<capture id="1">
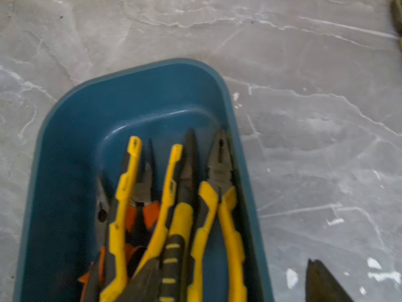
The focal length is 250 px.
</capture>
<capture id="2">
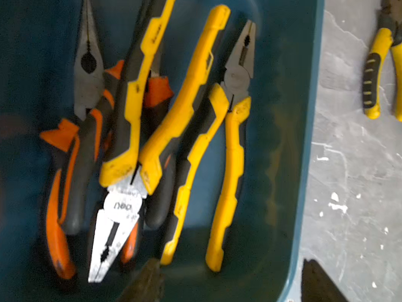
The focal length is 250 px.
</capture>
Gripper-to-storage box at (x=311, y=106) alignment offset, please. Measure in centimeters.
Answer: Right by 5.1 centimetres; up by 2.9 centimetres
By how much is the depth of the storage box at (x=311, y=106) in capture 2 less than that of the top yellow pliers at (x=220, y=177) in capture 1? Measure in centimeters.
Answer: 6.9 centimetres
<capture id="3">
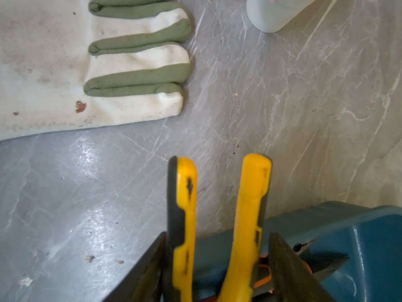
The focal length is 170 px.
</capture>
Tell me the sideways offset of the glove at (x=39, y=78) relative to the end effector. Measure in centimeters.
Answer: Left by 14.8 centimetres
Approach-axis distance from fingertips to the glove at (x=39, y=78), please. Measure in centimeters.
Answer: 8.6 centimetres
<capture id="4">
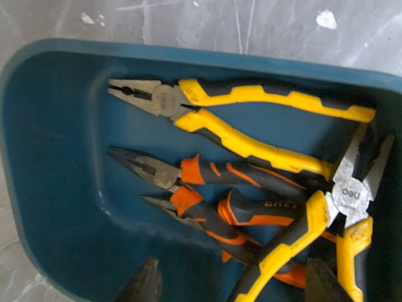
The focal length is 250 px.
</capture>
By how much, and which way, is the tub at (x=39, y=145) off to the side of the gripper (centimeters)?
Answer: Left by 12.8 centimetres
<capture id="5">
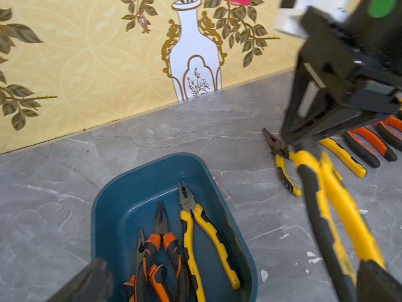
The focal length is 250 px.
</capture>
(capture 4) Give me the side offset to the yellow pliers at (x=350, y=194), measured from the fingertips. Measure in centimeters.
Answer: Right by 7.1 centimetres
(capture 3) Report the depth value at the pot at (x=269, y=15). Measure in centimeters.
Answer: 16.2 centimetres
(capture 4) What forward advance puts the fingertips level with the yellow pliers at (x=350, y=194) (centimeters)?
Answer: 5.4 centimetres
